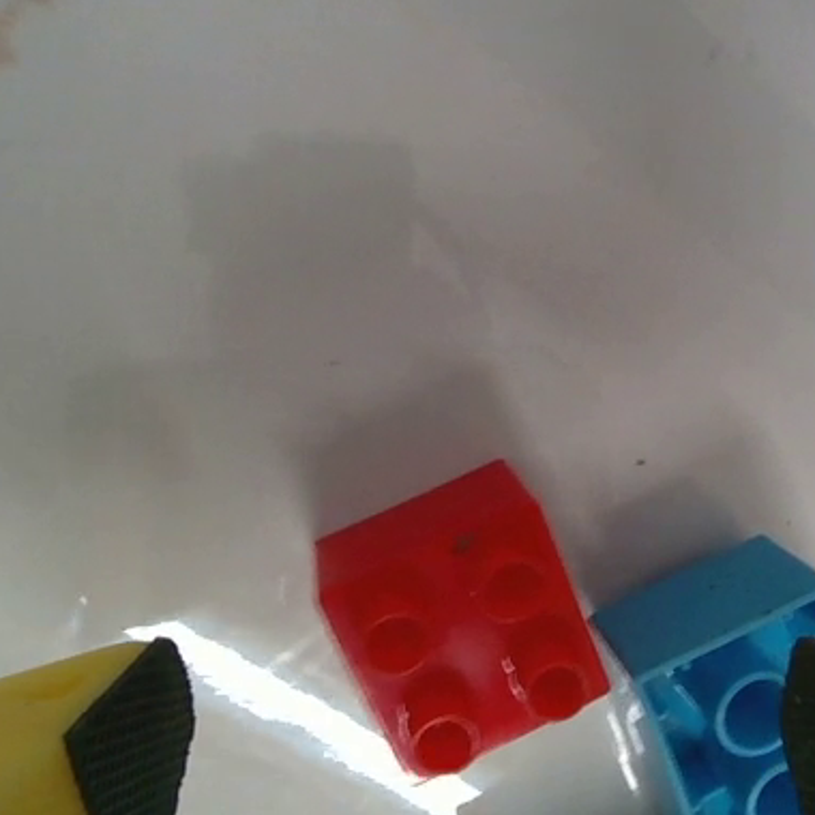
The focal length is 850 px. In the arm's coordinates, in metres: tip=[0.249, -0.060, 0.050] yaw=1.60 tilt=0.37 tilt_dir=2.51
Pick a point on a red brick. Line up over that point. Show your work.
Red brick: pixel (460, 646)
Spot straight below the gripper: (453, 614)
Gap right in the picture: about 0.001 m
Gap up in the picture: about -0.004 m
Picture right, in the arm's axes = (cos(yaw), sin(yaw)) = (cos(1.60), sin(1.60)) = (-0.029, 1.000)
Picture up, in the arm's axes = (-sin(yaw), cos(yaw)) = (-1.000, -0.029)
Move = gap right * picture right + gap up * picture up = 0.001 * (-0.029, 1.000) + (-0.004) * (-1.000, -0.029) = (0.004, 0.001) m
Target = tip + move = (0.249, -0.060) + (0.004, 0.001) = (0.253, -0.059) m
Distance to move = sqrt(0.004^2 + 0.001^2) = 0.004 m
Already lined up (within 0.02 m)? 0.004 < 0.02, so yes
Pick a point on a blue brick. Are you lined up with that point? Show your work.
Blue brick: pixel (728, 678)
Spot straight below the gripper: (453, 614)
Gap right in the picture: about 0.039 m
Gap up in the picture: about -0.012 m
Picture right, in the arm's axes = (cos(yaw), sin(yaw)) = (cos(1.60), sin(1.60)) = (-0.029, 1.000)
Picture up, in the arm's axes = (-sin(yaw), cos(yaw)) = (-1.000, -0.029)
Move = gap right * picture right + gap up * picture up = 0.039 * (-0.029, 1.000) + (-0.012) * (-1.000, -0.029) = (0.011, 0.039) m
Target = tip + move = (0.249, -0.060) + (0.011, 0.039) = (0.260, -0.021) m
Distance to move = sqrt(0.011^2 + 0.039^2) = 0.041 m
Lined up (within 0.02 m)? 0.041 >= 0.02, so no
